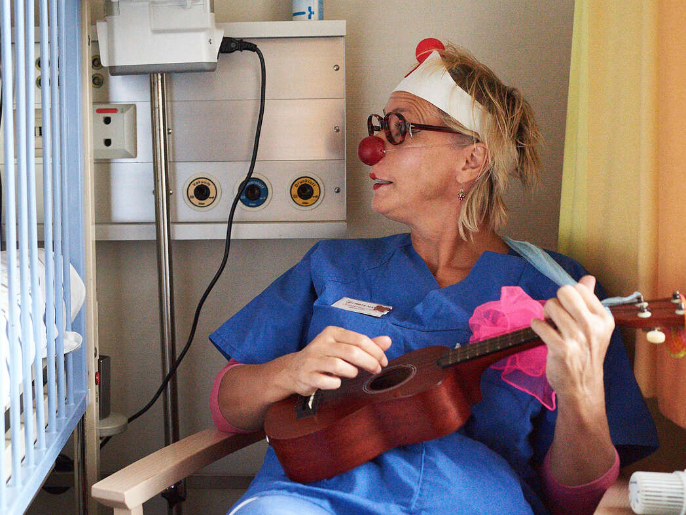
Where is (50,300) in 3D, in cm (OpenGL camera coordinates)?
(-48, -7, -110)

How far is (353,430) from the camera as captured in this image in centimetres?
106

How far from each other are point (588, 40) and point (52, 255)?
1091 millimetres

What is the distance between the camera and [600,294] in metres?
1.28

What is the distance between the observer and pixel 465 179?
4.55 ft

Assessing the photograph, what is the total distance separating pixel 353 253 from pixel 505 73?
687 millimetres

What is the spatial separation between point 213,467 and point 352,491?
826mm

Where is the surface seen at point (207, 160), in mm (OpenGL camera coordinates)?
(-334, 237, -1648)

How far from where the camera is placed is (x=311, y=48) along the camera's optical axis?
1.61 meters

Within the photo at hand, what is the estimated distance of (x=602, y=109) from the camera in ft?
4.36

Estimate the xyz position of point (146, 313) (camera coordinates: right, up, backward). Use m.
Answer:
(-0.53, -0.15, -1.78)

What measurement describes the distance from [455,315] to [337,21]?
0.77 m

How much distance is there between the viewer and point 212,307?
5.87 ft

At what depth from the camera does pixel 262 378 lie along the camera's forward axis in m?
1.22

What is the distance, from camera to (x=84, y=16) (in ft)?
4.38

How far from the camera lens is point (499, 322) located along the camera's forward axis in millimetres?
1144

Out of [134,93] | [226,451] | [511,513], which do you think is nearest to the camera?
[511,513]

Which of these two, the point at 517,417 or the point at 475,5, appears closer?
the point at 517,417

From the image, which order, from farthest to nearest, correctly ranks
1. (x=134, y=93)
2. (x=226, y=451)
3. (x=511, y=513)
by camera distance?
(x=134, y=93) → (x=226, y=451) → (x=511, y=513)

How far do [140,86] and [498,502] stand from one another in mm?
1225

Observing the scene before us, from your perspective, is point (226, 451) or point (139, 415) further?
point (139, 415)

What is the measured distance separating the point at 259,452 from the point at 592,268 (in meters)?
0.98

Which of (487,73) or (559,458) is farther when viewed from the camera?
(487,73)
